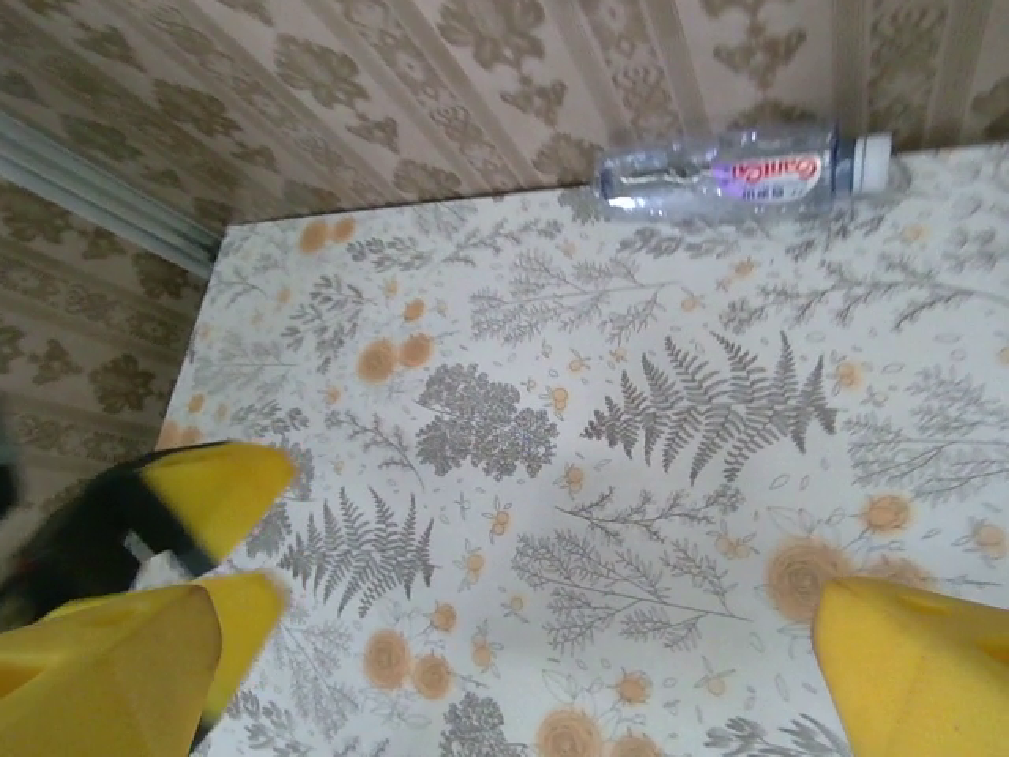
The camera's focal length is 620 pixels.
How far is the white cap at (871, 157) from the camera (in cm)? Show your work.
Actual size ≈ 3.3 cm
Opposite edges: (870, 192), (873, 134)
Size in the image = √((873 − 870)² + (192 − 134)²) = 58 px
Distance = focal length × actual size ÷ size in the image = 620 × 3.3 ÷ 58 = 35.3 cm
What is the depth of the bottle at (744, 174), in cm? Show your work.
Actual size ≈ 18.1 cm
Opposite edges: (593, 186), (888, 163)
Size in the image = √((888 − 593)² + (186 − 163)²) = 296 px
Distance = focal length × actual size ÷ size in the image = 620 × 18.1 ÷ 296 = 37.9 cm
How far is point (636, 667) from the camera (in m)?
0.367
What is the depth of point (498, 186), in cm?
52.8
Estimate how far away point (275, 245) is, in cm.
65.5
